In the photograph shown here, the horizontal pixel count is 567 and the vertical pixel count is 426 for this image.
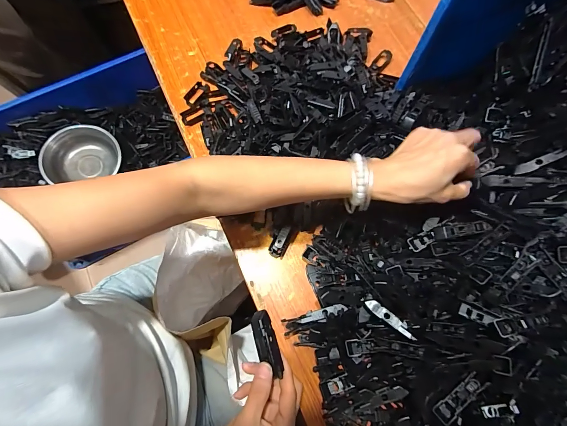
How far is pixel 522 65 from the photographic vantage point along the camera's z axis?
0.402 m

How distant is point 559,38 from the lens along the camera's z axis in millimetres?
381

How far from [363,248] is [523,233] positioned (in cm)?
18.3

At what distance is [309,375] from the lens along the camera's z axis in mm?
369

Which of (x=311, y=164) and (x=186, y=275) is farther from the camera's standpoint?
(x=186, y=275)

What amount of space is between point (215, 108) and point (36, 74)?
69.9 cm

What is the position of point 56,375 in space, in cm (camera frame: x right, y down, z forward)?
(-14.5, 10.4, 18.2)

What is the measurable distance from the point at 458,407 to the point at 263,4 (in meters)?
0.699

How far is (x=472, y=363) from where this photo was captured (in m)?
0.310

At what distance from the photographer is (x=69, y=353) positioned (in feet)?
0.643

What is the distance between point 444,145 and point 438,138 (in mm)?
11

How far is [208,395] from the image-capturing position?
45.5 centimetres

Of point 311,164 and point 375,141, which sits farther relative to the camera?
point 375,141

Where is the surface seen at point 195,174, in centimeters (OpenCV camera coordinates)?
(-8.9, -3.9, 29.7)

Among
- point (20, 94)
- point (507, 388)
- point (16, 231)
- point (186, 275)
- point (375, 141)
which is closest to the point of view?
point (16, 231)

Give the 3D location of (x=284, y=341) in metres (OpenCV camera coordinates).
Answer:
(0.001, 0.173, 0.384)

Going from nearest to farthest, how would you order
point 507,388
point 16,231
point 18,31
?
point 16,231 → point 507,388 → point 18,31

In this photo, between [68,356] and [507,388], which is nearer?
[68,356]

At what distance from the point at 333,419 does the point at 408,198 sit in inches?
11.02

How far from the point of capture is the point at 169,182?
0.281 m

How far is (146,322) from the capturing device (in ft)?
1.219

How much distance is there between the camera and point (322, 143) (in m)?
0.411

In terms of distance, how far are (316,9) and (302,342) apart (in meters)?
0.597
